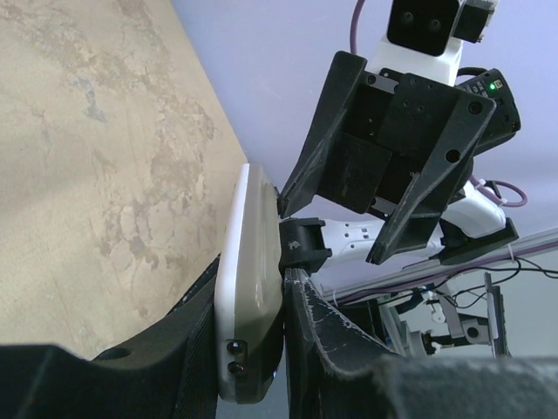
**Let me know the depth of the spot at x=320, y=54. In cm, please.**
around 74 cm

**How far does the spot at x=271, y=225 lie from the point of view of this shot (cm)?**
around 16 cm

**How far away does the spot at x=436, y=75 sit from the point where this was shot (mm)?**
around 252 mm

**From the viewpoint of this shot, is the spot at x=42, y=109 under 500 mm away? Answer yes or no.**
yes

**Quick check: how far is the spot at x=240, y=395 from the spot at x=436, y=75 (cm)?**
around 23 cm

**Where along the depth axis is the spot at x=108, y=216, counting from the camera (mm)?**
around 414 mm

